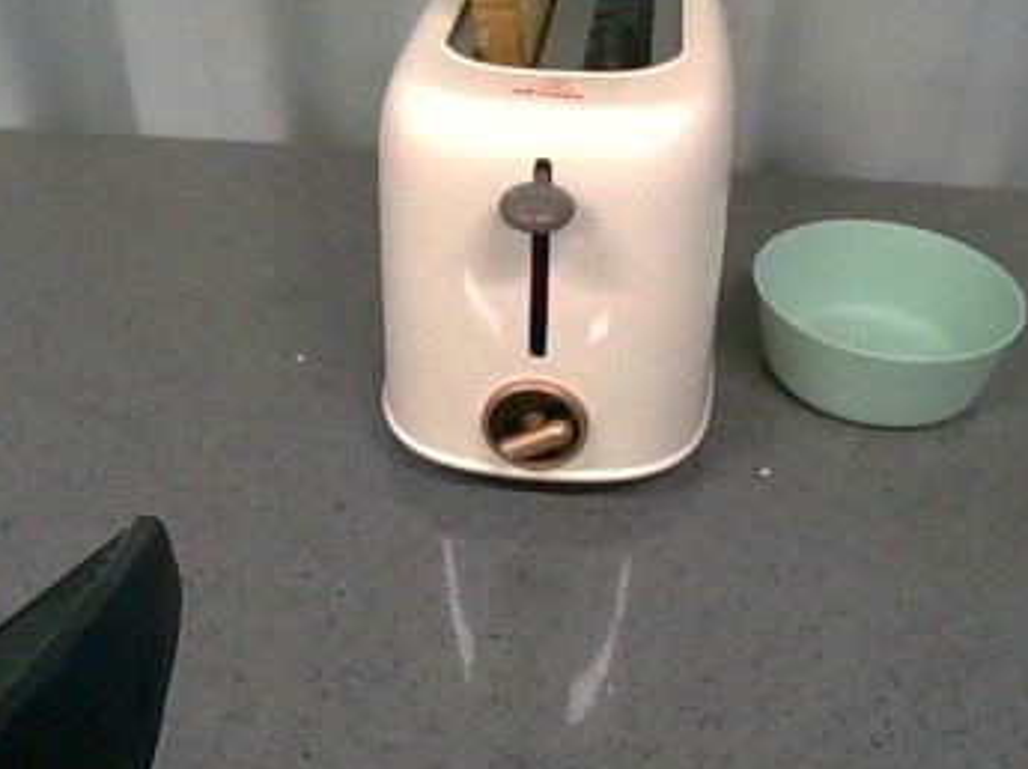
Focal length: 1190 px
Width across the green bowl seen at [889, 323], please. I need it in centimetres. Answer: roughly 11.4 centimetres
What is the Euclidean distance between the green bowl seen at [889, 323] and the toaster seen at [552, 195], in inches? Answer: roughly 10.5 inches
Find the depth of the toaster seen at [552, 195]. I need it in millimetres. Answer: roughly 381 millimetres
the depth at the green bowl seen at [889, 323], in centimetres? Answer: roughly 58.4 centimetres
